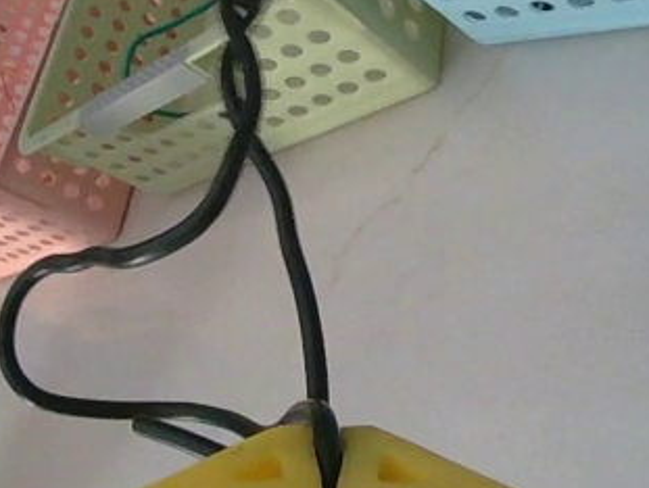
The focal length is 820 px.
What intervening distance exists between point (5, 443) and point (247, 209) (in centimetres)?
21.0

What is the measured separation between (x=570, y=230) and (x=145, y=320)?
0.23 m

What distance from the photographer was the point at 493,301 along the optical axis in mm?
263

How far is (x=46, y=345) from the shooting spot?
482 millimetres

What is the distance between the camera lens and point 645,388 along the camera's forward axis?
21.7 cm

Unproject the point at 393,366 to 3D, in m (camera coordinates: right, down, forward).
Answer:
(0.023, 0.041, 0.283)

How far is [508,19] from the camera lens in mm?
280

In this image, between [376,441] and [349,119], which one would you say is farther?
[349,119]

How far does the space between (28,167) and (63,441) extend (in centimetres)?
14.1

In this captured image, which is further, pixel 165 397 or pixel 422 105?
pixel 165 397

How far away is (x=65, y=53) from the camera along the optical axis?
1.402 ft

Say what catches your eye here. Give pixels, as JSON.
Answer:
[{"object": "black wire", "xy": [303, 303]}]

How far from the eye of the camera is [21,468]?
1.458ft

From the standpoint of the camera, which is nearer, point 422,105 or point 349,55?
point 349,55

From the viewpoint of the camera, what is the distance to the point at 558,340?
241 millimetres

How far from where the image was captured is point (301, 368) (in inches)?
12.43

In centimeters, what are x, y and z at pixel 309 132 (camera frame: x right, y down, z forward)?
(-0.6, -5.0, 36.0)

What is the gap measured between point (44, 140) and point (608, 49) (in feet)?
0.83
